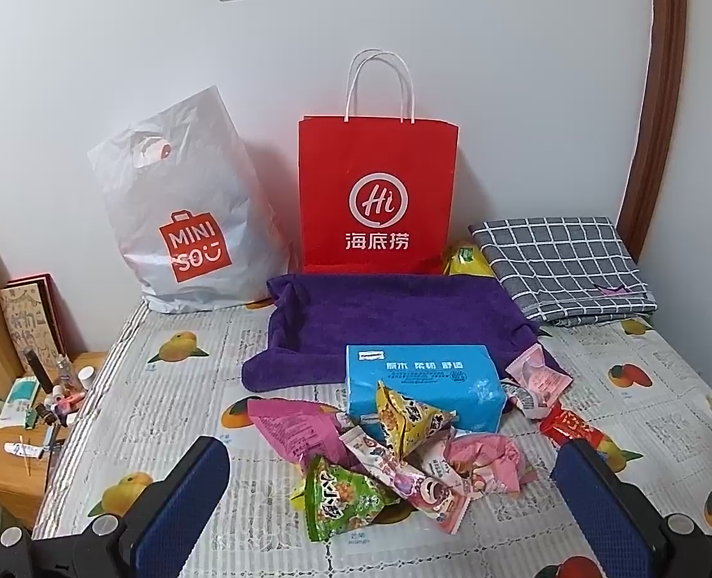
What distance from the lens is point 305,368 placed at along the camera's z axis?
0.434 m

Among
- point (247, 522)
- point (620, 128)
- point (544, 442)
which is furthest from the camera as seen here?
point (620, 128)

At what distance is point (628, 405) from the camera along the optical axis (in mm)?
399

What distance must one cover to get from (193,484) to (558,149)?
2.583ft

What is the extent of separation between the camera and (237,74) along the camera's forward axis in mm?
544

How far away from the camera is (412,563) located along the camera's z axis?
25.1cm

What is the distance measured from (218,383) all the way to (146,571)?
408mm

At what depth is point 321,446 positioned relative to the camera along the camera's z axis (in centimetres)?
30.5

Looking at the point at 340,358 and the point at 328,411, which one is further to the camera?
the point at 340,358

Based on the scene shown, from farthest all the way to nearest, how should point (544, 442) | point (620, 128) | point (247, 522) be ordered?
point (620, 128) > point (544, 442) > point (247, 522)

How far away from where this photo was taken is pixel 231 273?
55.3cm

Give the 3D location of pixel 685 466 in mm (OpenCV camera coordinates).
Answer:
(377, 196, 298)

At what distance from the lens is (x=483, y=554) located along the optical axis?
254 mm

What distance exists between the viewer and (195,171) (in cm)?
46.2

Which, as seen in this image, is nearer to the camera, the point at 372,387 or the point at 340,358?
the point at 372,387

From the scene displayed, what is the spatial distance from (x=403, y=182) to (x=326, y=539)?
46.4 centimetres

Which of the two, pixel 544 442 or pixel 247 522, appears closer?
pixel 247 522

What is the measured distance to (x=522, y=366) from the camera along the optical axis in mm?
431

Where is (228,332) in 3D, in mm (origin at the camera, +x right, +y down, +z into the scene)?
(-180, 58, 533)

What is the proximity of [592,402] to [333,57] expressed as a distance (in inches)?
24.58

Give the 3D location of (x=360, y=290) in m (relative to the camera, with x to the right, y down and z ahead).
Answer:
(0.006, 0.002, 0.613)

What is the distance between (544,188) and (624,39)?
1.282ft

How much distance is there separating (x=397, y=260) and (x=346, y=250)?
0.268 ft
